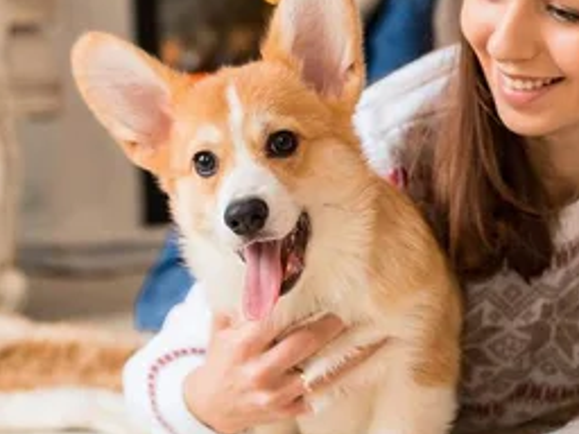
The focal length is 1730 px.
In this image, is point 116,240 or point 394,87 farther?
point 116,240

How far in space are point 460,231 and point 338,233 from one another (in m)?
0.21

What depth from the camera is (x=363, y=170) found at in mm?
1350

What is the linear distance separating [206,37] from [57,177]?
1.70 feet

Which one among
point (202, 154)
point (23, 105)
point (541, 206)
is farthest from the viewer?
point (23, 105)

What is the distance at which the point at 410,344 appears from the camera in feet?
4.51

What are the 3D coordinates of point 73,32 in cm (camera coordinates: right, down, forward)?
(-51, -44, 411)

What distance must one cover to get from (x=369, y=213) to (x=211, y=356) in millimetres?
188

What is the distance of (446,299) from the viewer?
143cm

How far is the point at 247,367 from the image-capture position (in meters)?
1.37

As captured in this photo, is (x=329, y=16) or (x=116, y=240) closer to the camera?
(x=329, y=16)

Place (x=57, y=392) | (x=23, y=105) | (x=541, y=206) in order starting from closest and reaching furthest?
(x=541, y=206), (x=57, y=392), (x=23, y=105)

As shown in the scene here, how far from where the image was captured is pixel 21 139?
4189 mm

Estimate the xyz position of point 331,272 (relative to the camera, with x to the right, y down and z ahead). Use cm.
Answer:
(3, 4, 135)

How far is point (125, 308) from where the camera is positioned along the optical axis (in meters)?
3.14

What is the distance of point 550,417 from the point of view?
1735 mm

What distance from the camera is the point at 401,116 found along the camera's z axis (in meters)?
1.61

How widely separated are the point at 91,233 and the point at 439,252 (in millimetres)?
2797

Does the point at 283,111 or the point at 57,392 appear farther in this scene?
the point at 57,392

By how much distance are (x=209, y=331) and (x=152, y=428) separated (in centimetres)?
15

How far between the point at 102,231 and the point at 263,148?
2937 mm

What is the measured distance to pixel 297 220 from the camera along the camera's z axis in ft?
4.24

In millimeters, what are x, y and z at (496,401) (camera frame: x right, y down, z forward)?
(198, 176, 1658)
